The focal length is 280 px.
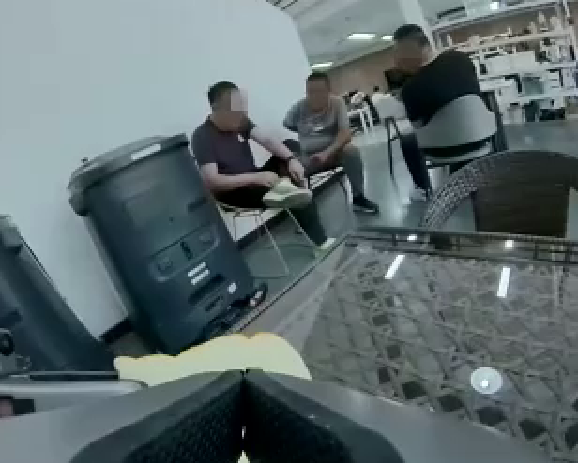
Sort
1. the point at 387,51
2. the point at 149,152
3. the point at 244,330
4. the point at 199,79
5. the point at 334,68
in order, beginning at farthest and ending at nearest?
the point at 334,68 > the point at 387,51 > the point at 199,79 > the point at 149,152 > the point at 244,330

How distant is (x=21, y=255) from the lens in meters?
0.739

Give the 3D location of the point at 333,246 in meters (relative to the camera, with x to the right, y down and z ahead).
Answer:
(0.090, 0.030, 0.581)

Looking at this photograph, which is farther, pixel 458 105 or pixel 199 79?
pixel 199 79

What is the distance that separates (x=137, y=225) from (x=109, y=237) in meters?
0.136

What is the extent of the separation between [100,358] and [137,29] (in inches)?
81.91

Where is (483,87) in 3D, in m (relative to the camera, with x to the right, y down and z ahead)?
(1.415, -1.013, 1.749)

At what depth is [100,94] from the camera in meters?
1.406

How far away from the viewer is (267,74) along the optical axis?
99.15 inches

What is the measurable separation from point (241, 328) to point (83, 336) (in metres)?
0.957

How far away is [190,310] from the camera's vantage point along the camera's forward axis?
1.206m

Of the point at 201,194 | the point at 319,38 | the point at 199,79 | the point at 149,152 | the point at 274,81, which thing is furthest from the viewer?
the point at 319,38

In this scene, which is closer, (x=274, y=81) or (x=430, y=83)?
(x=430, y=83)

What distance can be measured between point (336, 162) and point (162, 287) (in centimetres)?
163.0

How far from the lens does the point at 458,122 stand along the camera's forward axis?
1390 mm

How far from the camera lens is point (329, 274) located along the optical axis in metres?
0.515

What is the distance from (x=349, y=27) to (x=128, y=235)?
22.184ft

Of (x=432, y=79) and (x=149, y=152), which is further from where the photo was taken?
(x=432, y=79)

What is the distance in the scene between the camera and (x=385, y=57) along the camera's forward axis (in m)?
7.759

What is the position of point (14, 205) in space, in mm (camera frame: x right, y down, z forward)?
(-1451, -146, 1085)

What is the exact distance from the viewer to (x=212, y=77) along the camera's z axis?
2041 mm

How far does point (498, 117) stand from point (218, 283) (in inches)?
82.61

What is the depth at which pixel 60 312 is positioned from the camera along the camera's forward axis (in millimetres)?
841
